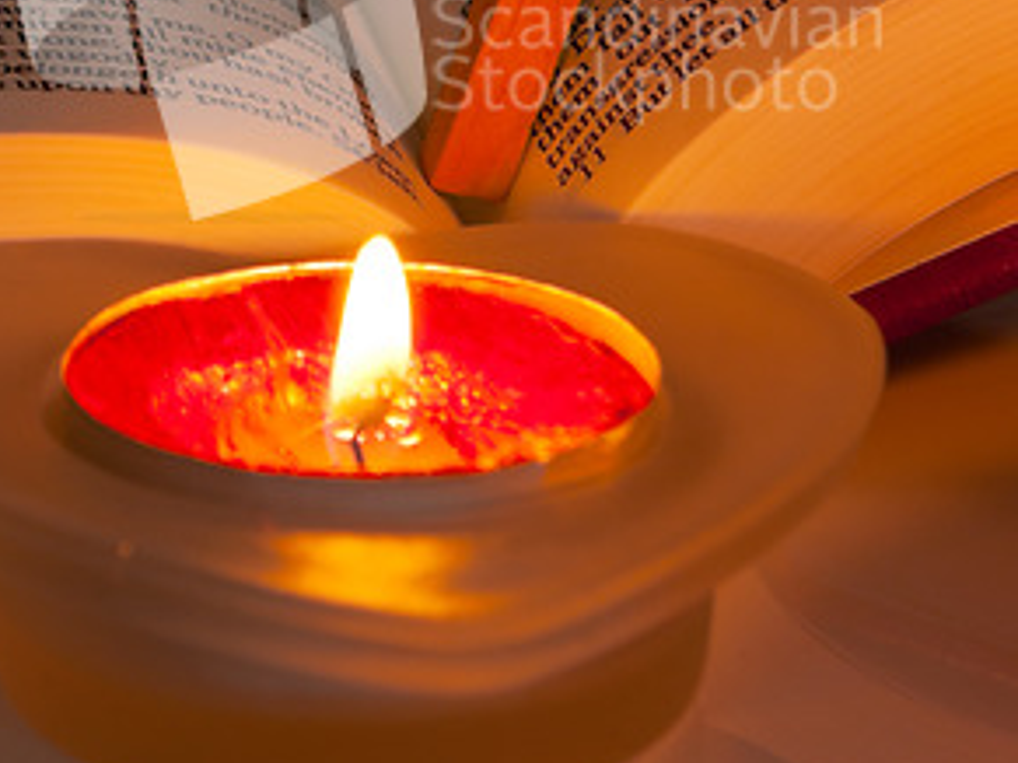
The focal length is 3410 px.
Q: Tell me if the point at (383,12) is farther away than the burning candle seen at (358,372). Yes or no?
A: yes
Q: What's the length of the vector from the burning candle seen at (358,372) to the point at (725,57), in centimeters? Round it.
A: Looks like 5 centimeters.
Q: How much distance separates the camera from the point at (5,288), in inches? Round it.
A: It's roughly 9 inches from the lens.
